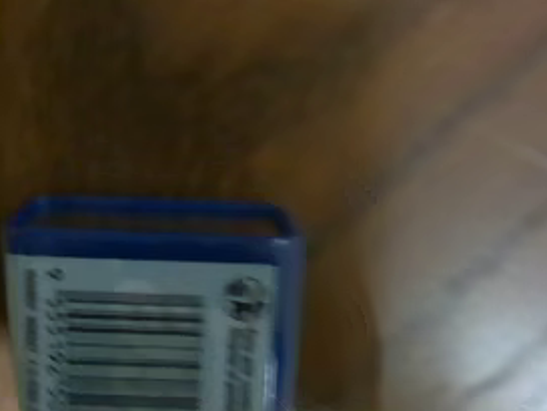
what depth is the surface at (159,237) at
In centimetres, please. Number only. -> 7.9
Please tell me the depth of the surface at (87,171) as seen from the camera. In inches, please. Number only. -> 3.9
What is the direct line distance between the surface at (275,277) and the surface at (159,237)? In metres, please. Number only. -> 0.015
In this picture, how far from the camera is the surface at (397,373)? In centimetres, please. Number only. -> 11.0
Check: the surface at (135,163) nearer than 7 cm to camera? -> No.
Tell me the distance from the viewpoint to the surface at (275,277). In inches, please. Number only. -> 3.2
